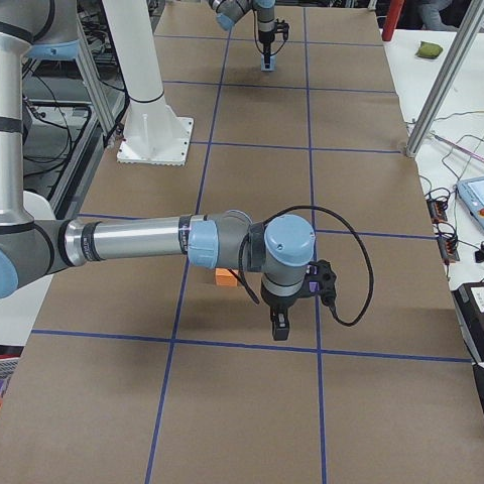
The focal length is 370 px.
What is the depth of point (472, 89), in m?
1.869
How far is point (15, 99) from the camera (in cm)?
57.2
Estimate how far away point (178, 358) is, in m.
0.993
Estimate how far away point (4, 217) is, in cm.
58.0
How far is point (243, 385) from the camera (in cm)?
95.3
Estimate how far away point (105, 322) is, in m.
1.048
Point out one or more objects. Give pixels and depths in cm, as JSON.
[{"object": "green bean bag", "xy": [428, 49], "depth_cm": 201.6}, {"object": "red cylinder", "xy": [392, 15], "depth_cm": 202.1}, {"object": "aluminium frame post", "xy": [474, 16], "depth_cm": 101.6}]
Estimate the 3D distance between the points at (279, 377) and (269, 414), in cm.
9.2
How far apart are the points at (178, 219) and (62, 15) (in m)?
0.400
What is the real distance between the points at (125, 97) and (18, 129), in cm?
80.7
